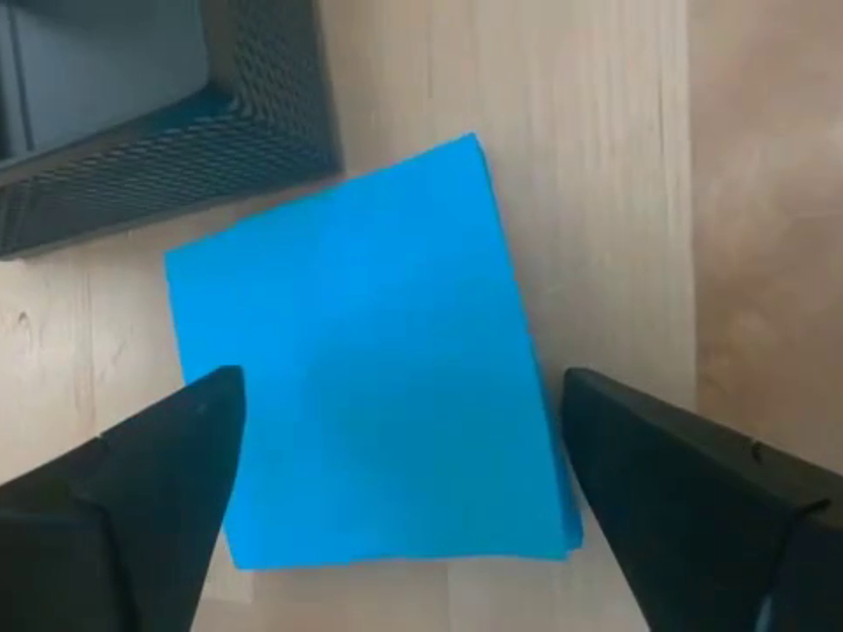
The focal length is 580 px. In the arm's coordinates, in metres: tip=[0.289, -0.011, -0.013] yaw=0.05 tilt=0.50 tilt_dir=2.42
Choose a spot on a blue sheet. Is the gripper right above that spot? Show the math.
Blue sheet: at (346, 295)
Going straight down, the gripper lands at: (403, 415)
Offset right in the image ≈ -0.010 m
Offset up in the image ≈ 0.023 m
Image right, in the arm's axes = (cos(yaw), sin(yaw)) = (cos(0.05), sin(0.05)) = (0.999, 0.050)
Image up, in the arm's axes = (-sin(yaw), cos(yaw)) = (-0.050, 0.999)
Move = offset right · image right + offset up · image up = -0.010 · (0.999, 0.050) + 0.023 · (-0.050, 0.999) = (-0.011, 0.022) m
Target = tip + move = (0.289, -0.011) + (-0.011, 0.022) = (0.278, 0.011) m
Distance to move = √((-0.011)² + 0.022²) = 0.025 m
Lined up (within 0.02 m)? 0.025 ≥ 0.02, so no
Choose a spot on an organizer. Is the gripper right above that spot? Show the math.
Organizer: at (148, 114)
Going straight down, the gripper lands at: (403, 415)
Offset right in the image ≈ -0.022 m
Offset up in the image ≈ 0.045 m
Image right, in the arm's axes = (cos(yaw), sin(yaw)) = (cos(0.05), sin(0.05)) = (0.999, 0.050)
Image up, in the arm's axes = (-sin(yaw), cos(yaw)) = (-0.050, 0.999)
Move = offset right · image right + offset up · image up = -0.022 · (0.999, 0.050) + 0.045 · (-0.050, 0.999) = (-0.024, 0.044) m
Target = tip + move = (0.289, -0.011) + (-0.024, 0.044) = (0.265, 0.033) m
Distance to move = √((-0.024)² + 0.044²) = 0.050 m
Lined up (within 0.02 m)? 0.050 ≥ 0.02, so no
